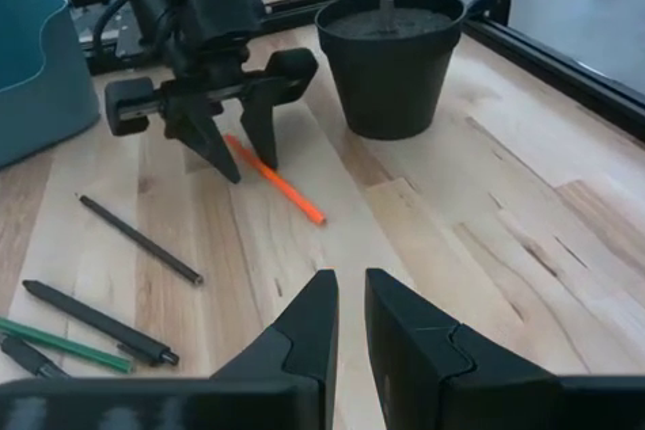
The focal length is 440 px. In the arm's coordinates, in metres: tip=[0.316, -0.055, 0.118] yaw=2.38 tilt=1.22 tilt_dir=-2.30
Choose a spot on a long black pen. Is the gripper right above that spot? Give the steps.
Long black pen: pixel (148, 349)
Spot straight below the gripper: below the picture
Gap right in the picture ≈ -0.116 m
Gap up in the picture ≈ 0.069 m
Picture right, in the arm's axes = (cos(yaw), sin(yaw)) = (cos(2.38), sin(2.38)) = (-0.724, 0.690)
Picture up, in the arm's axes = (-sin(yaw), cos(yaw)) = (-0.690, -0.724)
Move = gap right × picture right + gap up × picture up = -0.116 × (-0.724, 0.690) + 0.069 × (-0.690, -0.724) = (0.036, -0.130) m
Target = tip + move = (0.316, -0.055) + (0.036, -0.130) = (0.352, -0.185) m
Length of the move = √(0.036² + (-0.130)²) = 0.135 m
Lined up (within 0.02 m)? 0.135 ≥ 0.02, so no
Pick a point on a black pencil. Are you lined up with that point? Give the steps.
Black pencil: pixel (97, 208)
Spot straight below the gripper: below the picture
Gap right in the picture ≈ -0.202 m
Gap up in the picture ≈ 0.207 m
Picture right, in the arm's axes = (cos(yaw), sin(yaw)) = (cos(2.38), sin(2.38)) = (-0.724, 0.690)
Picture up, in the arm's axes = (-sin(yaw), cos(yaw)) = (-0.690, -0.724)
Move = gap right × picture right + gap up × picture up = -0.202 × (-0.724, 0.690) + 0.207 × (-0.690, -0.724) = (0.003, -0.289) m
Target = tip + move = (0.316, -0.055) + (0.003, -0.289) = (0.319, -0.344) m
Length of the move = √(0.003² + (-0.289)²) = 0.289 m
Lined up (within 0.02 m)? 0.289 ≥ 0.02, so no
